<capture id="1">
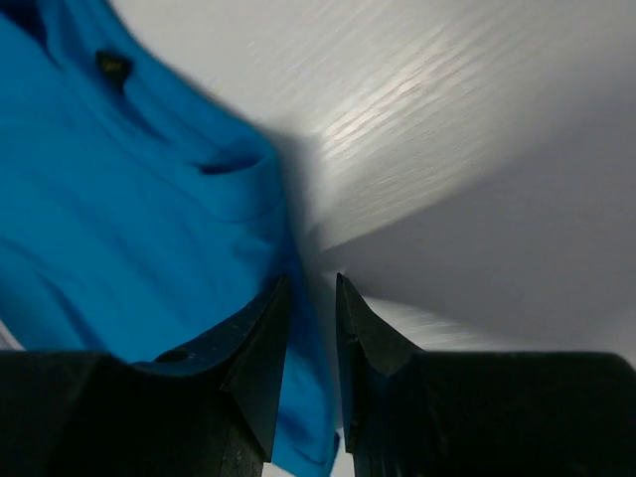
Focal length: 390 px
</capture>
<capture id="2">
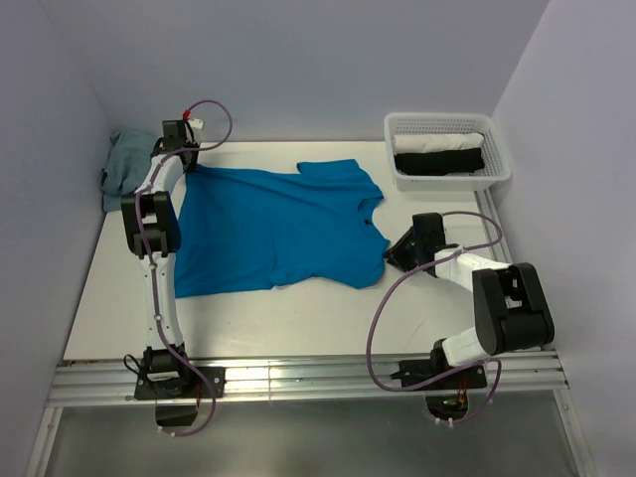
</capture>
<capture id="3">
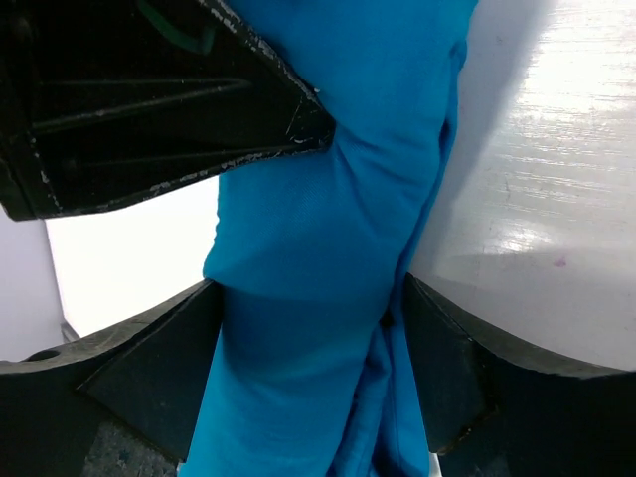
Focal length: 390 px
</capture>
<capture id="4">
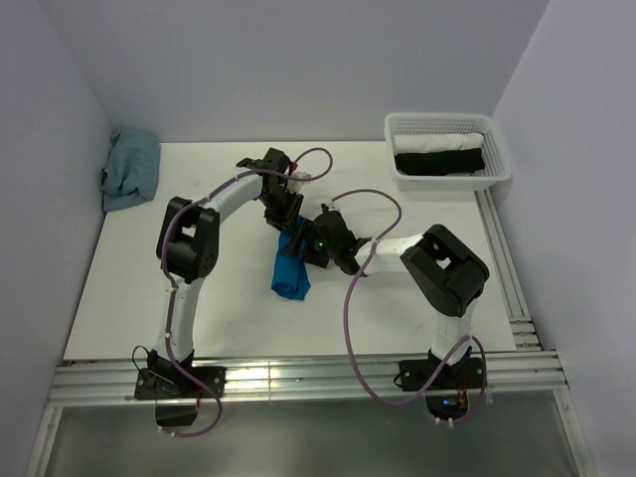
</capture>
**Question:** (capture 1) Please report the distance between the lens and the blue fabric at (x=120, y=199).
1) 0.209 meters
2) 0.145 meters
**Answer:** 1

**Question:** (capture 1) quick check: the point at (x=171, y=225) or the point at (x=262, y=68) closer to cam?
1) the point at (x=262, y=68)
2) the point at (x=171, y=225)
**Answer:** 1

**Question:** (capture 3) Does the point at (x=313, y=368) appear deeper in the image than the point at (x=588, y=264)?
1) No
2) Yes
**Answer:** 2

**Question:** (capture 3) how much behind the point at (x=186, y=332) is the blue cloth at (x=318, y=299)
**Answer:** 0.020 meters

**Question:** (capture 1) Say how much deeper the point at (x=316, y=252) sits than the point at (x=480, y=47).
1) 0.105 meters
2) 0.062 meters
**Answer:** 2

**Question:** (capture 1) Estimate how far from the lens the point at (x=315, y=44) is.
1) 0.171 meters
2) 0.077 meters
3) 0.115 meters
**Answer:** 3

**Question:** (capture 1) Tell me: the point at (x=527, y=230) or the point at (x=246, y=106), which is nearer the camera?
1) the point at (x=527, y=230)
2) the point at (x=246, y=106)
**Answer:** 1

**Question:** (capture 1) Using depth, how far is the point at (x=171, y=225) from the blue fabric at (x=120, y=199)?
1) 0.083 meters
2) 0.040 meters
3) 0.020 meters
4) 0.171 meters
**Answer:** 2

